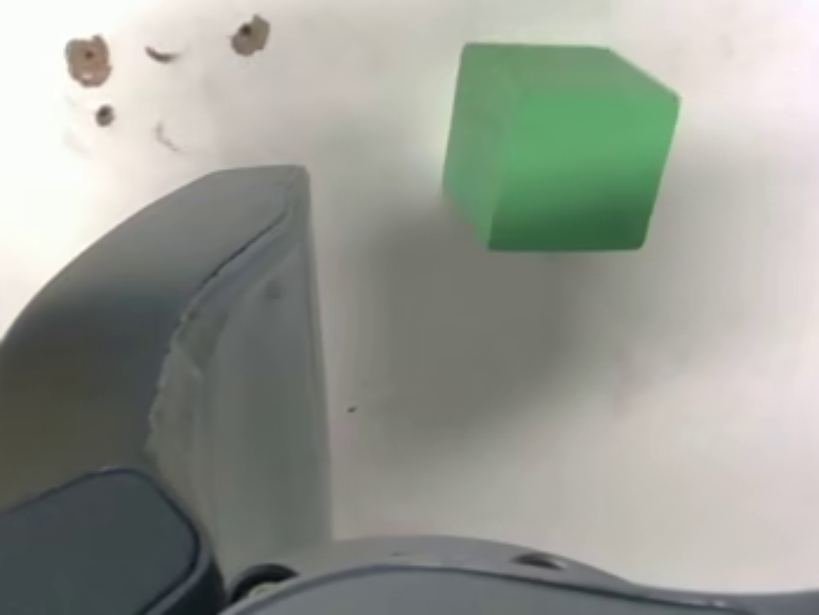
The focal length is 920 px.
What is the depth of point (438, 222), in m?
0.258
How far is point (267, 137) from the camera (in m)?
0.239
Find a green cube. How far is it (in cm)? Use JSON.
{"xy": [563, 130], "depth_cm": 20.4}
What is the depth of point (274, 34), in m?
0.226
